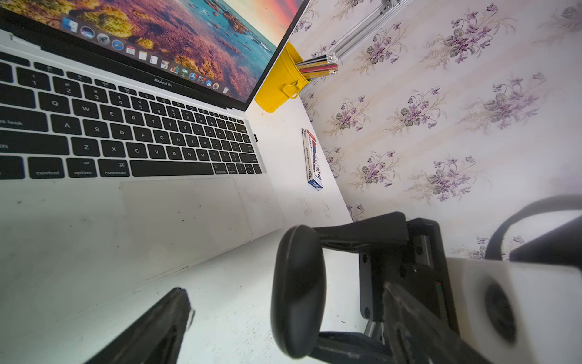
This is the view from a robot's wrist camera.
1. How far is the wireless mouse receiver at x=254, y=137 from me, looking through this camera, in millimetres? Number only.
391
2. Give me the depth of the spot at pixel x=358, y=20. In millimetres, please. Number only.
690
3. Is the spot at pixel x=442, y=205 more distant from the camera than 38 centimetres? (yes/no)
Yes
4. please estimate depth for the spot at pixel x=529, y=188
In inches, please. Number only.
21
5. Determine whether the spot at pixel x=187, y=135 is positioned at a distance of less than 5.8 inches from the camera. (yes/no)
No
